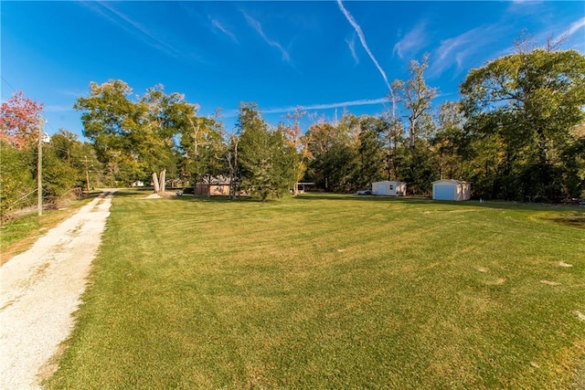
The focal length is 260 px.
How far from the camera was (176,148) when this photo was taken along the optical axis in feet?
102

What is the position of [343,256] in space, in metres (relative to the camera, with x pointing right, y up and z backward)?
(1.10, -1.33, -5.55)

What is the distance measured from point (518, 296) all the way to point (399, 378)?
2.74 m

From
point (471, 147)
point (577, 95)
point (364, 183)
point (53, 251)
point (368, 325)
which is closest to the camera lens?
point (368, 325)

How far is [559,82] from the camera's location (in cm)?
1811

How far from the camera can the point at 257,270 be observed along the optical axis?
15.5 feet

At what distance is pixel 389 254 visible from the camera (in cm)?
564

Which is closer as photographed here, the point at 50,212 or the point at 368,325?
the point at 368,325

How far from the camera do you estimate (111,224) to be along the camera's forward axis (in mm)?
9680

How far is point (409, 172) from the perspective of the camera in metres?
30.4

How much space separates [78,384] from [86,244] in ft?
19.4

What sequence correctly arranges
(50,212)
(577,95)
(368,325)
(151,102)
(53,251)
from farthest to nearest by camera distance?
1. (151,102)
2. (577,95)
3. (50,212)
4. (53,251)
5. (368,325)

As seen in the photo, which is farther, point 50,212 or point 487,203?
point 487,203

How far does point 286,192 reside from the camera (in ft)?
64.1

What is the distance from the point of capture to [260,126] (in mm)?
21594

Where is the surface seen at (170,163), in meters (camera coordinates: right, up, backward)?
(-13.42, 3.52, -28.06)

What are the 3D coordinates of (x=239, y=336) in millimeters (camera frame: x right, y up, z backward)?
(-567, -1503, -2707)

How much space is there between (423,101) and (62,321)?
33927mm

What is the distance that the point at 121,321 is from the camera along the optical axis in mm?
3020

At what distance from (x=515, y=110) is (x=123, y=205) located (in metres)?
29.3

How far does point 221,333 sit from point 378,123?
115ft

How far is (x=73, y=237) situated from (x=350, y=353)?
860cm
